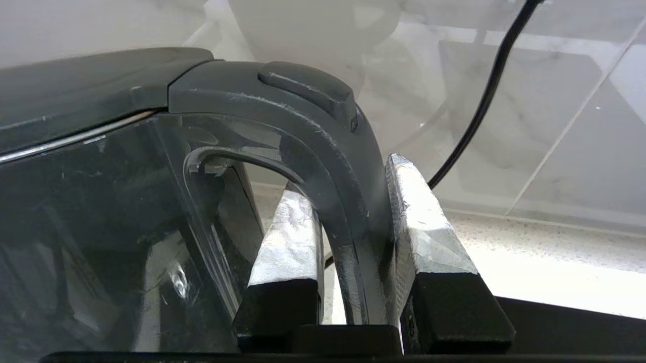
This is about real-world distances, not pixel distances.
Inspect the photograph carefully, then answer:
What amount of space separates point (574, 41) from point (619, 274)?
25.8 cm

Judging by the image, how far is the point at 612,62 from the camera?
20.5 cm

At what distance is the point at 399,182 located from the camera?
110 millimetres

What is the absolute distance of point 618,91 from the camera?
217mm

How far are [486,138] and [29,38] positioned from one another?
368 millimetres

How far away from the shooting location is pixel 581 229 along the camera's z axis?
314 millimetres

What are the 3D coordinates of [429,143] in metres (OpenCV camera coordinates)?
(0.086, -0.034, 0.268)

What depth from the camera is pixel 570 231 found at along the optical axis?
0.316m

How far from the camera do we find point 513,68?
216 millimetres

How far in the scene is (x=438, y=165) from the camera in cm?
28.1

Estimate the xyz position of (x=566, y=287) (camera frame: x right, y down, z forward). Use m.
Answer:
(0.238, 0.101, 0.319)

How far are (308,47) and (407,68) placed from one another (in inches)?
2.78

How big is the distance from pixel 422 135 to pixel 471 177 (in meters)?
0.065

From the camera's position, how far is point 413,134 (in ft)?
0.872

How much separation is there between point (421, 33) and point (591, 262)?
292mm

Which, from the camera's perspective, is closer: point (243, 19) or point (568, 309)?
point (243, 19)

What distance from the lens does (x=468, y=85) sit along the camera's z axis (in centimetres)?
22.9

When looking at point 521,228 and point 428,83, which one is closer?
point 428,83

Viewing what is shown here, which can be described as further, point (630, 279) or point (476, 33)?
point (630, 279)

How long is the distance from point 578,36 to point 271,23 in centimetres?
19.2

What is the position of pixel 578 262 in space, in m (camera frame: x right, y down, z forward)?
(0.254, 0.078, 0.325)
